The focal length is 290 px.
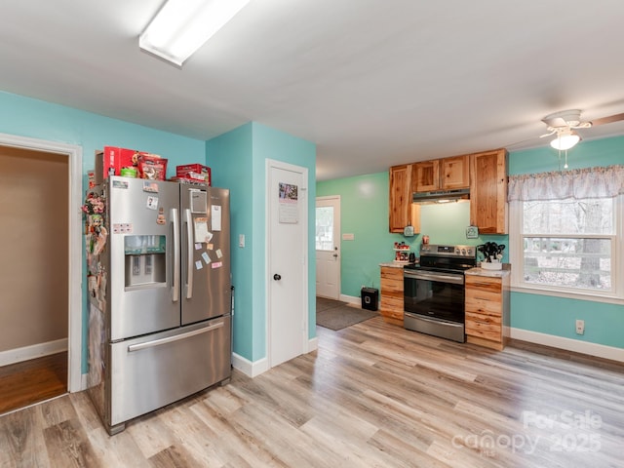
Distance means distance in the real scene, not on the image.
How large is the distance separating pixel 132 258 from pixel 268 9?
189cm

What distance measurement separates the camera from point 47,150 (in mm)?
2385

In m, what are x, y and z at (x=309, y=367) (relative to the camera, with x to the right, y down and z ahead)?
(-0.03, 1.38, 3.04)

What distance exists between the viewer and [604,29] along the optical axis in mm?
1521

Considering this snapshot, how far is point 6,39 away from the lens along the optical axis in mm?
1603

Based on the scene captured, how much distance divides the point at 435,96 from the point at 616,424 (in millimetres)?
2787

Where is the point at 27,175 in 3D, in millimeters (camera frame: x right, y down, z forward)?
(-3187, -650, 3277)

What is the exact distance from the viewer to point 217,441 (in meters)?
1.98

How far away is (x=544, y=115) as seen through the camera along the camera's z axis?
2.64m

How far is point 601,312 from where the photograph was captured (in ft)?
10.8

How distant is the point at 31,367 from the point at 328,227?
15.3 ft

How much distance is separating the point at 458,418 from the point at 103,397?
2.62 metres

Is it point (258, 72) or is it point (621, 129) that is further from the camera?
point (621, 129)

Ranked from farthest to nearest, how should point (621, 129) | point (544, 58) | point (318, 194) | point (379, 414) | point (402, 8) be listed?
point (318, 194) > point (621, 129) > point (379, 414) > point (544, 58) > point (402, 8)

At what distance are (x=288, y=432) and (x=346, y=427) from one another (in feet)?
1.39

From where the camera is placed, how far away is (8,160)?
3.15m

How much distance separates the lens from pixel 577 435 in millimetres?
2037

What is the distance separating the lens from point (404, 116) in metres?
2.70

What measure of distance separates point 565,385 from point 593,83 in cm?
255

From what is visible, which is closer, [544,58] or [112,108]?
[544,58]

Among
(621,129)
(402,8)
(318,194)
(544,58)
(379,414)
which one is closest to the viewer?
(402,8)

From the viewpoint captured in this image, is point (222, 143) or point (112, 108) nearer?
point (112, 108)

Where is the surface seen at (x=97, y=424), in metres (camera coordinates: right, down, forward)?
(-1.56, 1.39, 2.13)
